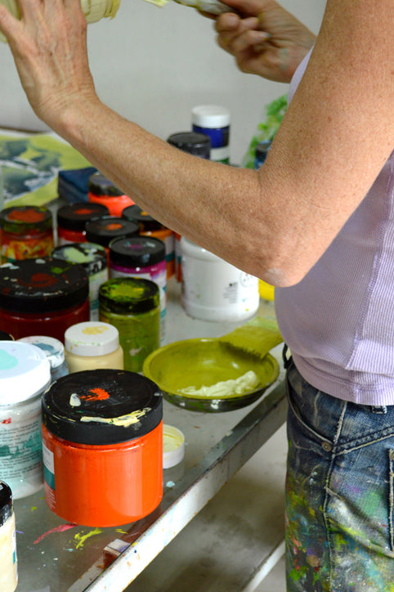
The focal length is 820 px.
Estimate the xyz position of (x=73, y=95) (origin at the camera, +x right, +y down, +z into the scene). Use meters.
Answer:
(-0.11, -0.18, 0.72)

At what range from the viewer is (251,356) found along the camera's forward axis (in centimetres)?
111

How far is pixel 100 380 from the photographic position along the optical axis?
0.81 metres

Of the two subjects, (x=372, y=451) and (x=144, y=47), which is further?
(x=144, y=47)

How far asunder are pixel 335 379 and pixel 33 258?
1.63 ft

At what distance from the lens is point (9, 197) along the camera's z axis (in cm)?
159

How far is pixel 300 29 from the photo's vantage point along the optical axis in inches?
39.6

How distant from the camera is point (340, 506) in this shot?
0.75 metres

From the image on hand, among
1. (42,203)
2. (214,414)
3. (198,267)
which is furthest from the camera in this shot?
(42,203)

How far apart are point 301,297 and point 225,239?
0.16 meters

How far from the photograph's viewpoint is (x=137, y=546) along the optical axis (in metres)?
0.76

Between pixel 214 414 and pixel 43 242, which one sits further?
pixel 43 242

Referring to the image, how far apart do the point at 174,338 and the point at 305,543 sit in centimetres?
43

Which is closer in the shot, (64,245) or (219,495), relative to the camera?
(64,245)

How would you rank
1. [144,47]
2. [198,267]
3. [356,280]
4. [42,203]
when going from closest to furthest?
[356,280] < [198,267] < [42,203] < [144,47]

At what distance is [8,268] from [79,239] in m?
0.24

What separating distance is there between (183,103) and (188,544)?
1050 mm

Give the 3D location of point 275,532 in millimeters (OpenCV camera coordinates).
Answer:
(119, 355, 1245)

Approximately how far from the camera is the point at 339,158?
0.57 meters

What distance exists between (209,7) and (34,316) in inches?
17.3

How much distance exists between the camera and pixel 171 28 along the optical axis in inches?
72.4

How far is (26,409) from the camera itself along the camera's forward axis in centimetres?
77

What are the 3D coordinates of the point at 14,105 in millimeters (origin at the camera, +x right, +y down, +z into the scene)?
(-462, -480, 2062)
